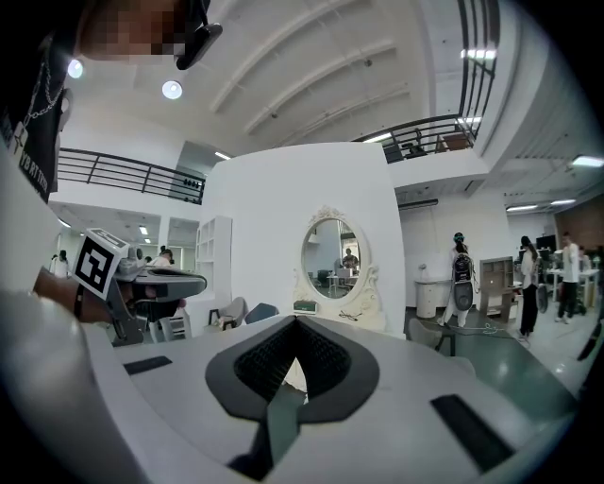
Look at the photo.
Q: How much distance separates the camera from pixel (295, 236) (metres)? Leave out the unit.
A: 1.213
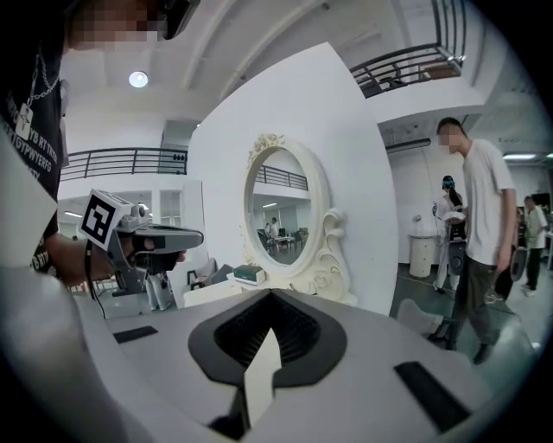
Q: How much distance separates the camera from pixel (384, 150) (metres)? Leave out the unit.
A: 0.284
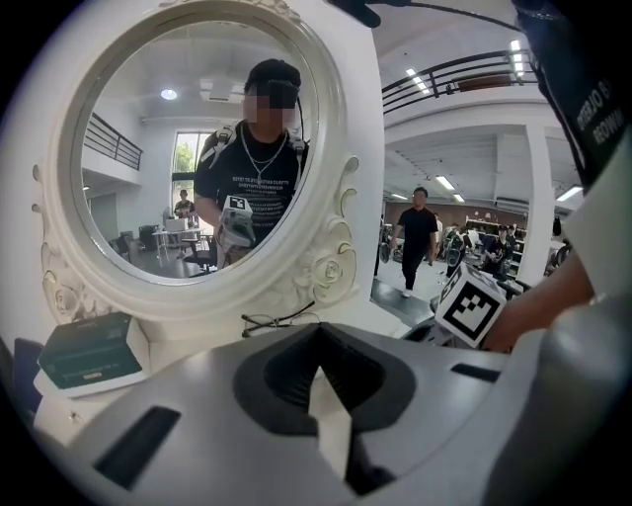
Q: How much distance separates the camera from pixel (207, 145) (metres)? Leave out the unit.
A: 0.170
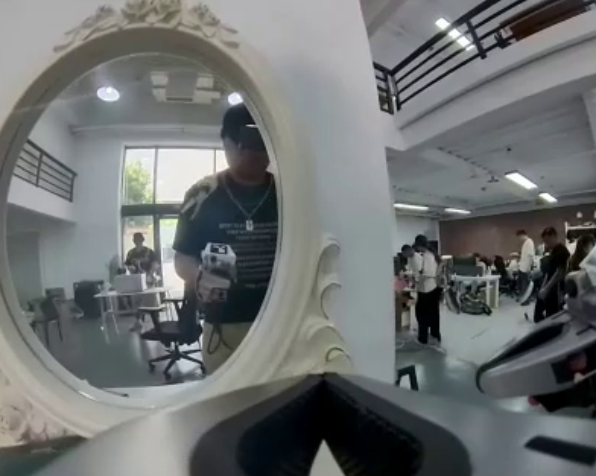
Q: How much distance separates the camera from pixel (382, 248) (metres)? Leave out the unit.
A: 0.441
